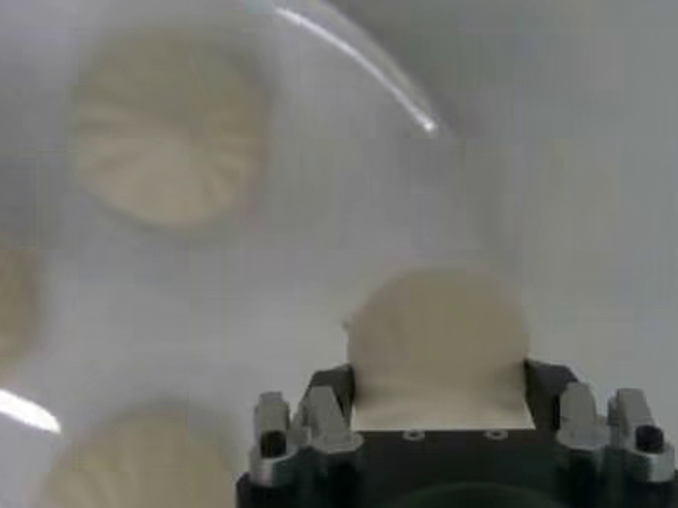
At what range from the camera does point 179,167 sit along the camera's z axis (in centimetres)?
26.7

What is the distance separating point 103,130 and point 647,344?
0.333 metres

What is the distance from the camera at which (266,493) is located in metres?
0.144

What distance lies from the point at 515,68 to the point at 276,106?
0.139 meters

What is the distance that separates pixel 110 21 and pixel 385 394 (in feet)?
0.615

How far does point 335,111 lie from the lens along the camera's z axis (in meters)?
0.274

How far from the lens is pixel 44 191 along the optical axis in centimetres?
25.5

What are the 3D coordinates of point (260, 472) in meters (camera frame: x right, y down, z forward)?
(-0.019, 0.054, 0.147)

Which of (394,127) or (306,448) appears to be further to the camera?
(394,127)

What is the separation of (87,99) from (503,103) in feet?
0.676

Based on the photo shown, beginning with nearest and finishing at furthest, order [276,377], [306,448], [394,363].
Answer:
[306,448] → [394,363] → [276,377]

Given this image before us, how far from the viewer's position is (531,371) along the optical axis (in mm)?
217

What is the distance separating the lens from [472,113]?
1.007ft

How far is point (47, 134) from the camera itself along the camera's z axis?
252mm

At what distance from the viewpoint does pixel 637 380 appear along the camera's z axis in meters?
0.349

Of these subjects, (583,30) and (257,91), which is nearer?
(257,91)

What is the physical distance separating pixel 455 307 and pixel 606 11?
22.3cm

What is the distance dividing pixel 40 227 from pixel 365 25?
176 mm

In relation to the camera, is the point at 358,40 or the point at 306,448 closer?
the point at 306,448

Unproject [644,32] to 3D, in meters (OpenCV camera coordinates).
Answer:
(0.189, -0.138, 0.330)

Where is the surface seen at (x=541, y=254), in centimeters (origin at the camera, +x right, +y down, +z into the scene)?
(11.9, 0.0, 32.4)

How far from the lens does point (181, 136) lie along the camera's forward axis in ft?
0.871

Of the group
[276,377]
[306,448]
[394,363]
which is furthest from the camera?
[276,377]
